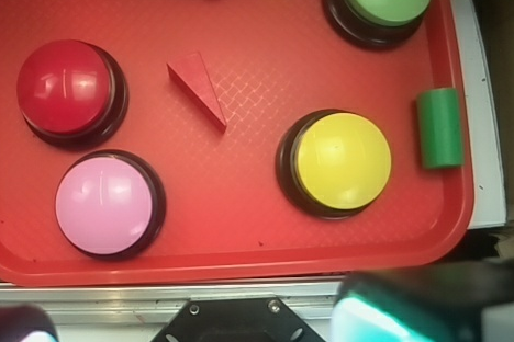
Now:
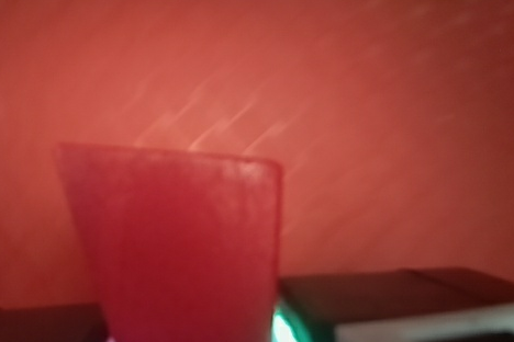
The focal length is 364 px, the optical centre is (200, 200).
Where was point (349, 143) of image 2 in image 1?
[256, 39]
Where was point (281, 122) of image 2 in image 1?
[237, 36]
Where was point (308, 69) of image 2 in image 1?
[243, 22]
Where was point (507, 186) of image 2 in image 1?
[307, 44]
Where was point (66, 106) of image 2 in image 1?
[183, 39]
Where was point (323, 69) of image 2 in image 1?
[247, 21]
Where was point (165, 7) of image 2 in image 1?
[204, 11]
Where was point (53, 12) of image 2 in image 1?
[176, 16]
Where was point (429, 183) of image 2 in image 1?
[281, 46]
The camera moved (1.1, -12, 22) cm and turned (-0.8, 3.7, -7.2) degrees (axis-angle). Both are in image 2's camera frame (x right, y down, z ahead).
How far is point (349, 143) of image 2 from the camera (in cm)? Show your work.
Same point in image 1: (256, 39)
Lens distortion: small
Corrected for the turn = (256, 39) rotated by (0.8, -3.7, 7.2) degrees = (252, 41)
Shift in y = 41 - 143 = -102 px
Pixels from centre = 41 - 200 = -159 px
Depth = (focal length * move down - pixels from centre * move ahead) / shift = (364 * (-12) - (-159) * 22) / (-102) = (-4368 - (-3498)) / (-102) = -870 / (-102) = 8.5 cm
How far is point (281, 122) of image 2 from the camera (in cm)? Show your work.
Same point in image 1: (237, 36)
Lens distortion: small
Corrected for the turn = (237, 36) rotated by (0.8, -3.7, 7.2) degrees = (234, 35)
Shift in y = 35 - 122 = -87 px
Pixels from centre = 35 - 200 = -165 px
Depth = (focal length * move down - pixels from centre * move ahead) / shift = (364 * (-12) - (-165) * 22) / (-87) = (-4368 - (-3630)) / (-87) = -738 / (-87) = 8.5 cm
